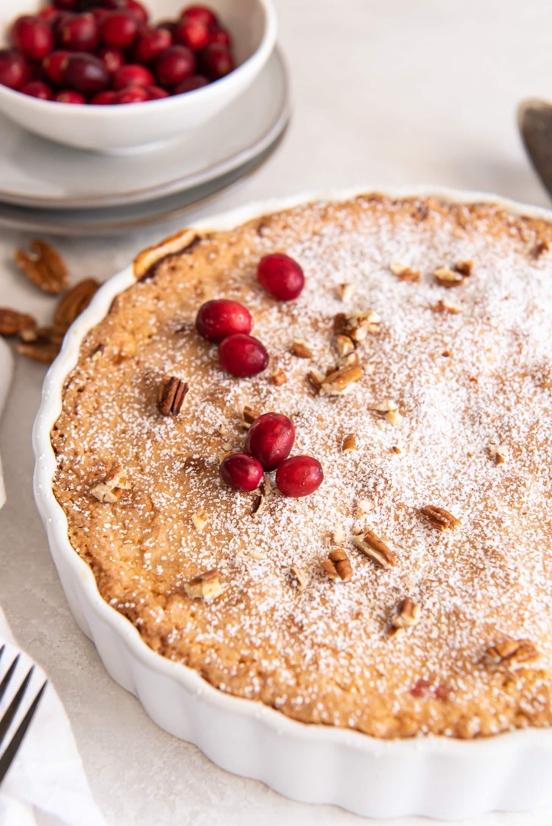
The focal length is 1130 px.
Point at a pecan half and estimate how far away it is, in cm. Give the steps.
Position in the image: (72, 306)
Opposite edges: (52, 339), (93, 278)
Span in pixels = sqrt((93 - 52)**2 + (339 - 278)**2) = 73 px
Real span ~ 3.1 cm
Depth = focal length * real span / span in pixels = 1130 * 3.1 / 73 = 48.0 cm
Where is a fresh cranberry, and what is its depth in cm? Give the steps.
Position in the image: (270, 439)
Opposite edges: (263, 467), (279, 413)
Span in pixels = sqrt((279 - 263)**2 + (467 - 413)**2) = 56 px
Real span ~ 1.9 cm
Depth = focal length * real span / span in pixels = 1130 * 1.9 / 56 = 38.3 cm
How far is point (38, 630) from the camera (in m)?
0.40
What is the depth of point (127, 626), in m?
0.35
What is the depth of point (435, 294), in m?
0.44
